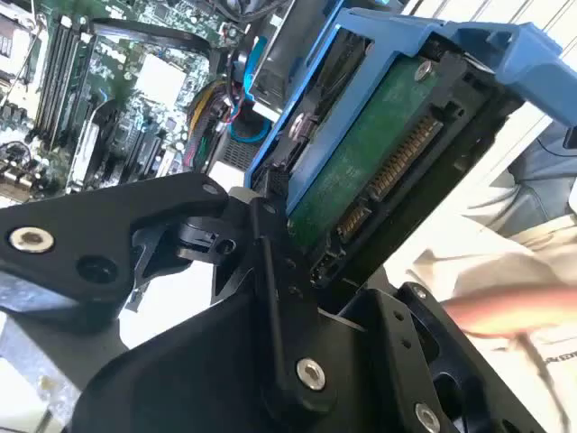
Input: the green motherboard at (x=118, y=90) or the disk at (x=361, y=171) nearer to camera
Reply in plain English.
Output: That would be the disk.
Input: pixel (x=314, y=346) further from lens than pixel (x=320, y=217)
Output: No.
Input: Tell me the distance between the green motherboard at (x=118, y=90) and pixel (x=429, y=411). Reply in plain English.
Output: Looks like 17 in.
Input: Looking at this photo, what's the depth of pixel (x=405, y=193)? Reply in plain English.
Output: Somewhere near 4 in.
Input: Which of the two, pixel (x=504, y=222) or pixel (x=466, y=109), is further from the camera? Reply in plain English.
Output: Pixel (x=504, y=222), I'd say.
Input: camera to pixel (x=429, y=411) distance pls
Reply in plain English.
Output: The camera is 3 in from pixel (x=429, y=411).
